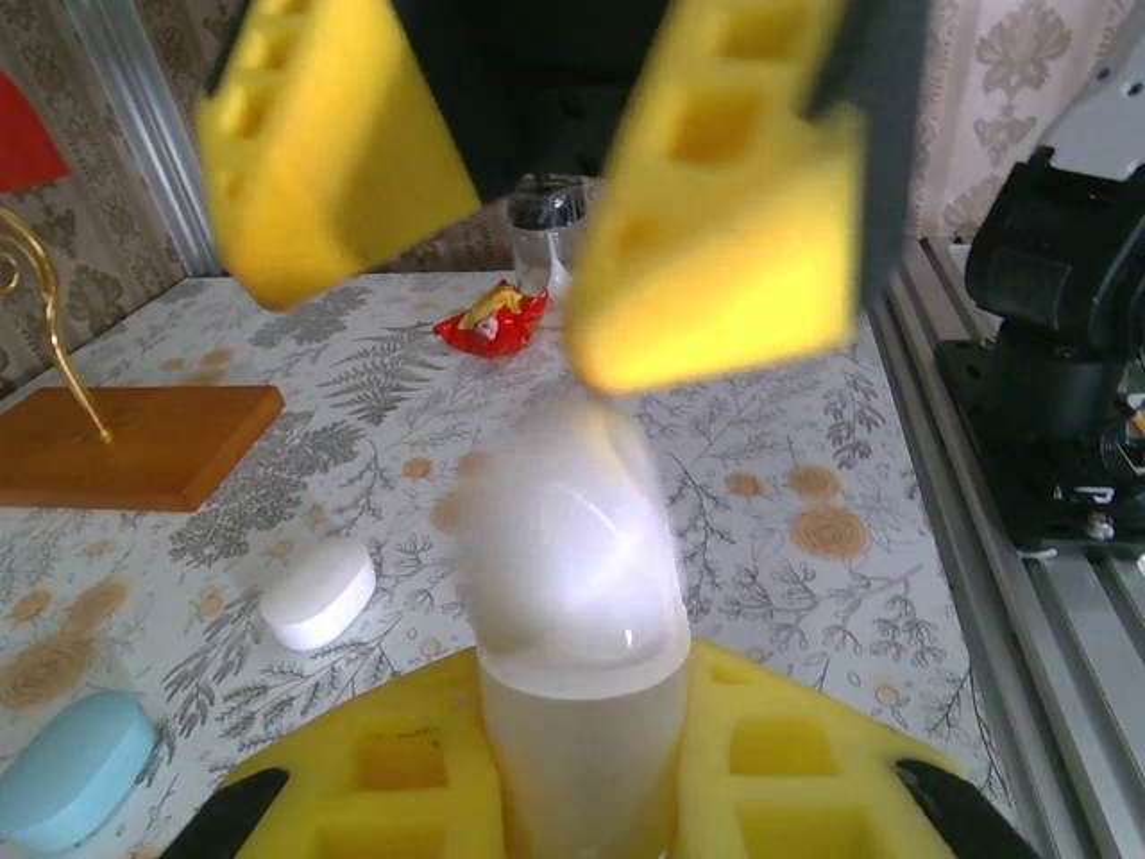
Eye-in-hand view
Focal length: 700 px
(1) Write the position of the lid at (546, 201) relative to the camera as x, y, z, in cm, using the axes x right, y down, z forward.
Solution: (-2.4, -17.3, 52.7)
